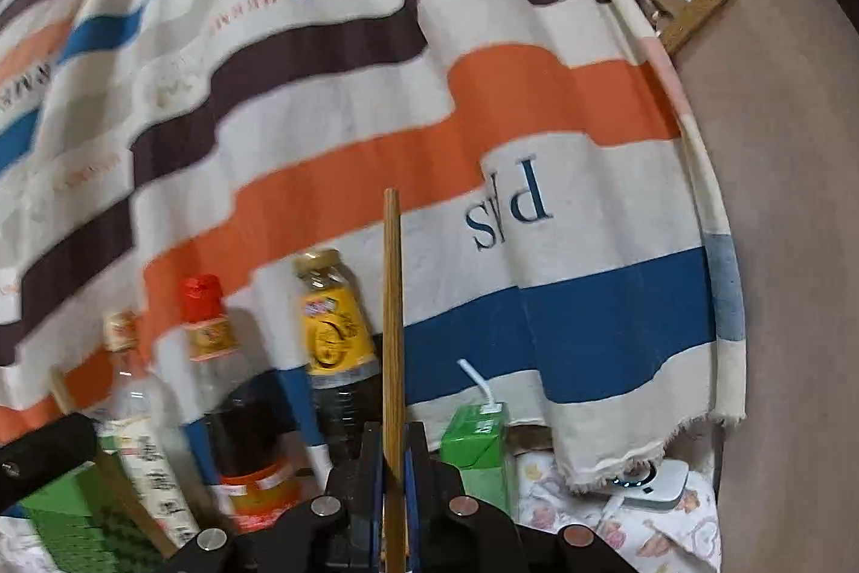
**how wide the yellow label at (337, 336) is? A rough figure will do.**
~4 centimeters

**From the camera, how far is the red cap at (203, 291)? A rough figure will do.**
~26 centimeters

